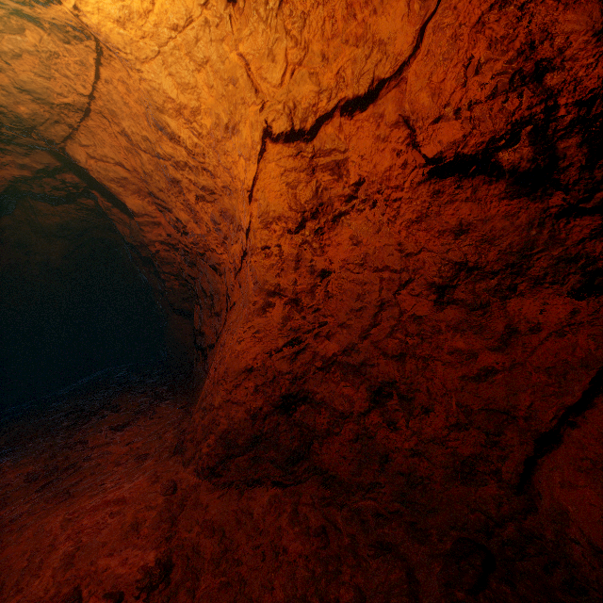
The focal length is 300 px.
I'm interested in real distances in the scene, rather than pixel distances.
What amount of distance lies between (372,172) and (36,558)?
306cm

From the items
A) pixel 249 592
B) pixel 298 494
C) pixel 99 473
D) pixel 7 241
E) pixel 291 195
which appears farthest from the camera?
pixel 7 241

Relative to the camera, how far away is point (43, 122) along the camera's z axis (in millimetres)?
3887

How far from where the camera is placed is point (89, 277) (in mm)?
6242

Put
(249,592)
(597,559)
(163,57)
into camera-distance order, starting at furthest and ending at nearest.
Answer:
(163,57) → (249,592) → (597,559)

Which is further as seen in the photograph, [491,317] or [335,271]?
[335,271]

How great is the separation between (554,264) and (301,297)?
1.58m

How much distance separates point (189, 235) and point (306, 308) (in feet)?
8.52

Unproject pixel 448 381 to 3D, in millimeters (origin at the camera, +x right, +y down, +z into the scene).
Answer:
(795, 429, 1625)

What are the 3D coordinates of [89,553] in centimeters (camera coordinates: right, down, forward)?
(-123, 145, 174)

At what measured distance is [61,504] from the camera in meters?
2.22

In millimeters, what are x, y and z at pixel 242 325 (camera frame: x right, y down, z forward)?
(-508, 207, 2604)

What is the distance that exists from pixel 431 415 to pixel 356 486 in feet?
2.34

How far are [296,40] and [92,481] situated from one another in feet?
12.4

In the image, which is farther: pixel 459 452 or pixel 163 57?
pixel 163 57

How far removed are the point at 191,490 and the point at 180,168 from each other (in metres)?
3.45

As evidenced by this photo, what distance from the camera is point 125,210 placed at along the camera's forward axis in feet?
17.2

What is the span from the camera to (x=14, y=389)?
17.6ft

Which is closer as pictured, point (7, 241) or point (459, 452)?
point (459, 452)

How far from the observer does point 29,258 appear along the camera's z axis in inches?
215

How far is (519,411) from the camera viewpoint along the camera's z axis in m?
1.36

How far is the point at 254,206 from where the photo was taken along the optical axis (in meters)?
2.58

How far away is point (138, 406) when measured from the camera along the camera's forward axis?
4078mm
